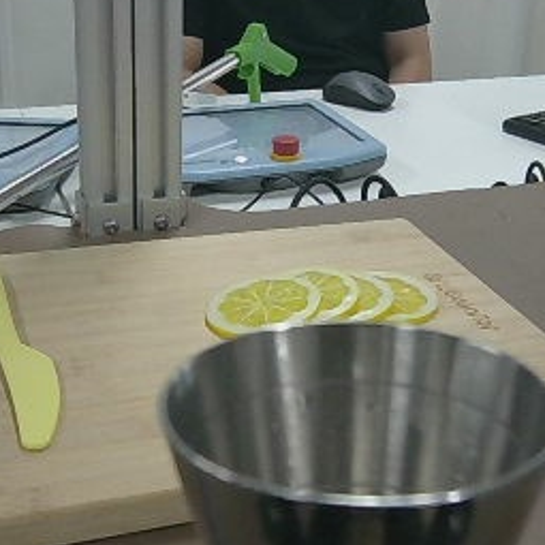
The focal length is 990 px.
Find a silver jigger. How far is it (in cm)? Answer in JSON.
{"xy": [364, 464], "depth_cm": 14.4}
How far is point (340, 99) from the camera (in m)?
1.371
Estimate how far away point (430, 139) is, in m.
1.224
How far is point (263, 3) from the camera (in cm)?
168.5
